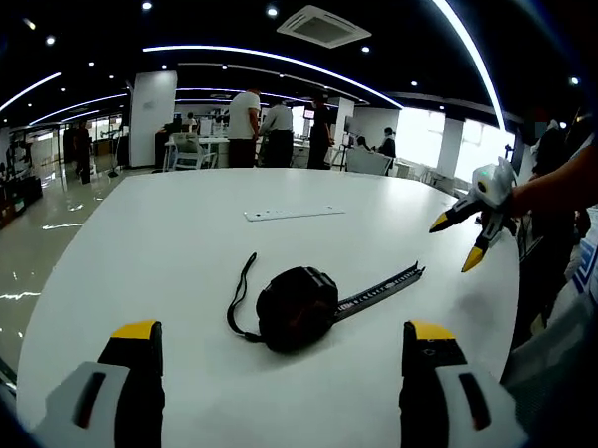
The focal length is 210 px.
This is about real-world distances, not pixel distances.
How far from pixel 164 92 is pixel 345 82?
4960 mm

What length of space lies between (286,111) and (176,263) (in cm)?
288.2

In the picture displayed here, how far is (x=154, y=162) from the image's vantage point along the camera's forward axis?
4.13 meters

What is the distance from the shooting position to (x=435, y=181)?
482.2cm

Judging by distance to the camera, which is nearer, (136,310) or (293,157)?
(136,310)

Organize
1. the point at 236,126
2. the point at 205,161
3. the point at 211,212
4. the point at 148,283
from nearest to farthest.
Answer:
the point at 148,283 → the point at 211,212 → the point at 236,126 → the point at 205,161

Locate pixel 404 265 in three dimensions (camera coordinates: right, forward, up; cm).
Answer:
(21.7, 38.6, -8.4)

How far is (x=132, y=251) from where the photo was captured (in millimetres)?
290

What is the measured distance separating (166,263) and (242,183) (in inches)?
20.60

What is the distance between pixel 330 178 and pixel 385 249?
2.278ft

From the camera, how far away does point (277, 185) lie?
78.3 centimetres

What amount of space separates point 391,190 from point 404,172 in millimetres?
4907

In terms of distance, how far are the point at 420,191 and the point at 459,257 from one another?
1034 mm

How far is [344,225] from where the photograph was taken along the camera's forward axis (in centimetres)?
52.5

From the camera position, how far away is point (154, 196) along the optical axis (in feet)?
1.78

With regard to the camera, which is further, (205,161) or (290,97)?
(290,97)

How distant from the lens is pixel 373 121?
6277mm

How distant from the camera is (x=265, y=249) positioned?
373 mm

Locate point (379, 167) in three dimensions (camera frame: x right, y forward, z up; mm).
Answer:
(719, 1726, 507)

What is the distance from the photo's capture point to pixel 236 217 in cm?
48.0

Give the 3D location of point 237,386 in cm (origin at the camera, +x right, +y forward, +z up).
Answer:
(-5.7, 14.8, -15.3)

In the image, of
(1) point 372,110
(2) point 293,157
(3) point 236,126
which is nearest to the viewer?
(3) point 236,126
